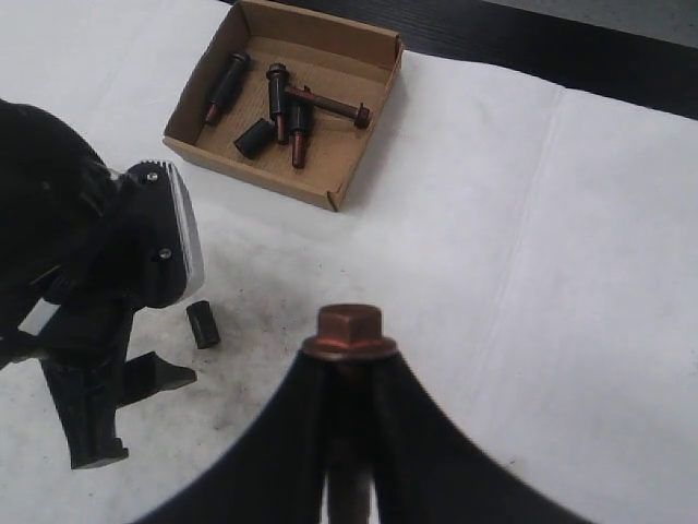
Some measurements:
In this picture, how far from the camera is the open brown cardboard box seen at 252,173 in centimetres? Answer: Around 42.4 cm.
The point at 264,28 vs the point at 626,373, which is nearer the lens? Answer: The point at 626,373.
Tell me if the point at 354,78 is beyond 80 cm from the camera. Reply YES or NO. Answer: NO
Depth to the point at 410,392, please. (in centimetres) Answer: I'd say 9.4 cm.
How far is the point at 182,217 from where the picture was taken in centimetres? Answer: It's about 25.7 cm away.
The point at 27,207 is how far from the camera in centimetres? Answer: Roughly 19.7 cm from the viewpoint.
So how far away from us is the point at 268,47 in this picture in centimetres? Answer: The camera is 50.5 cm from the point at 268,47.
